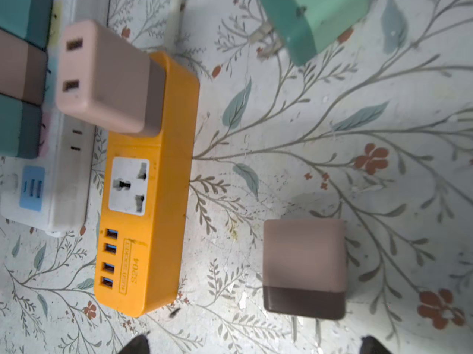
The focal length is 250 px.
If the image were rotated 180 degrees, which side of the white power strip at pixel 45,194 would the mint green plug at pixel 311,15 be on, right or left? left
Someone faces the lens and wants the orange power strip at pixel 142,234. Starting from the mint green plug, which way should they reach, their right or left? right
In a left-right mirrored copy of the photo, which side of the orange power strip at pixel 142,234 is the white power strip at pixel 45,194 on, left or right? right
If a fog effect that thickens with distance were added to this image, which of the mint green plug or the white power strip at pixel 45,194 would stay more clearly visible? the mint green plug
